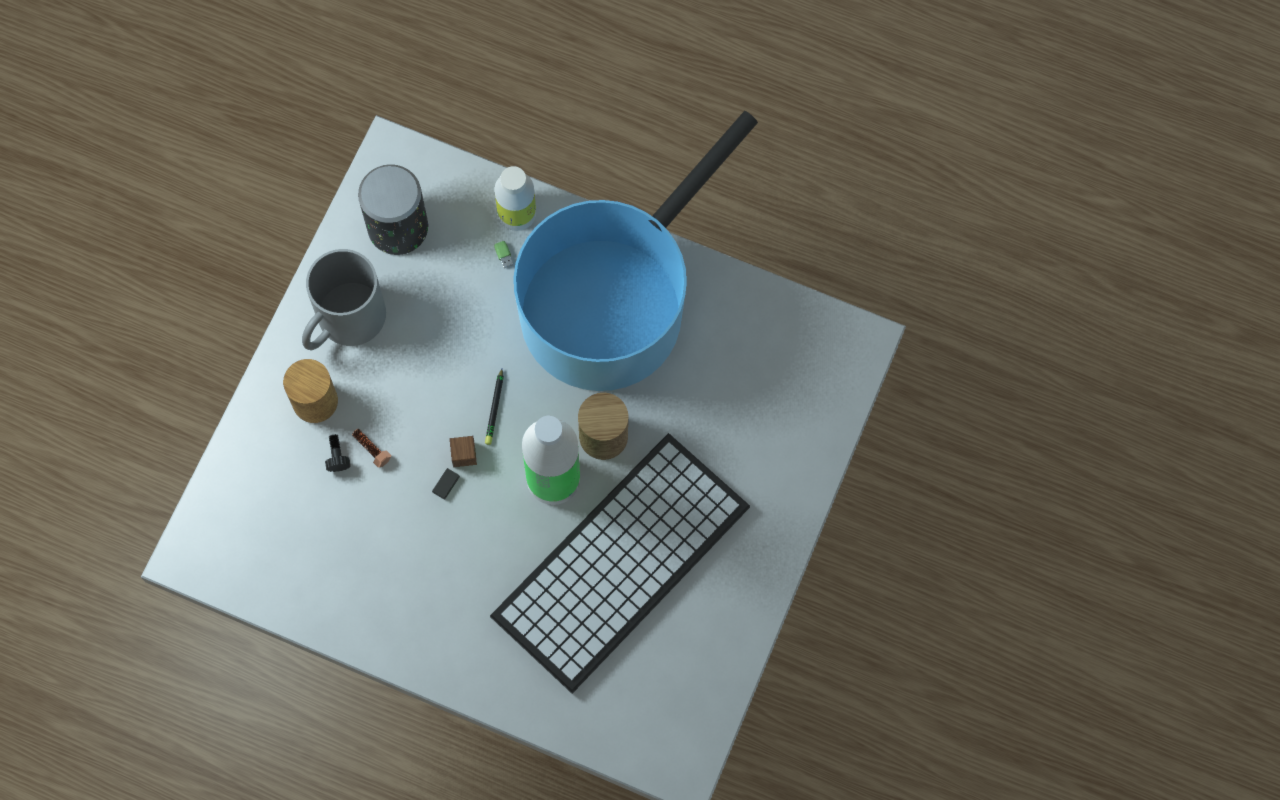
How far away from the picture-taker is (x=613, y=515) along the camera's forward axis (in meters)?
2.575

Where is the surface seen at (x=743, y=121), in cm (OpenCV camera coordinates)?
(12.1, -32.5, 259.4)

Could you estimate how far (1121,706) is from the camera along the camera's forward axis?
333.8cm

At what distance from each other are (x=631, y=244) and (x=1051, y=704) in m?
1.112

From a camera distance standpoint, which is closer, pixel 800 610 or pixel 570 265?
pixel 570 265

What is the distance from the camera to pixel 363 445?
260.4cm

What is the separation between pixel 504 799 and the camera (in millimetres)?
3286

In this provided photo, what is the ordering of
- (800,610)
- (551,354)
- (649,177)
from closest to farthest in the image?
(551,354)
(800,610)
(649,177)

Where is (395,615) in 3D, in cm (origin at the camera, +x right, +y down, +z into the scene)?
(-28.1, 24.8, 255.3)

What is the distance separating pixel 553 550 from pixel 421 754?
33.47 inches

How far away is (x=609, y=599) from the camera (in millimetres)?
2544

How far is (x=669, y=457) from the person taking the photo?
259.7cm

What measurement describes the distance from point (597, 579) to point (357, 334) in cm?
40.8

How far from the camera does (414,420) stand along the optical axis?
2626mm

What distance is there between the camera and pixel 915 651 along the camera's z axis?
3361 mm

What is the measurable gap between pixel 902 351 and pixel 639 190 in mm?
499

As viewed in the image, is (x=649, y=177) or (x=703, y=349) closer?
(x=703, y=349)

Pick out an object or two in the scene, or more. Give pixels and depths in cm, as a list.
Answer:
- bolt [372, 449]: 259.9 cm
